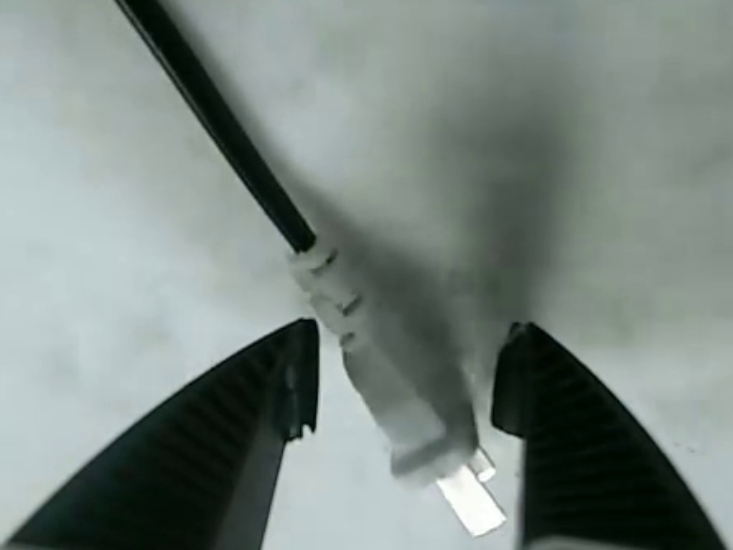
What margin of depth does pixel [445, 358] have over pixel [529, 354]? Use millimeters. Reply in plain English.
Taking pixel [529, 354] as the reference, pixel [445, 358] is farther away by 23mm.

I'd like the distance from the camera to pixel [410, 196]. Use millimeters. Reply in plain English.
Pixel [410, 196] lies at roughly 123mm from the camera.

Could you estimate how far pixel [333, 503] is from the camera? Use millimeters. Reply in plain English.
The photo places pixel [333, 503] at a depth of 160mm.

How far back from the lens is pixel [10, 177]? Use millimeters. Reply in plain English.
Measured from the camera, pixel [10, 177] is 110mm away.

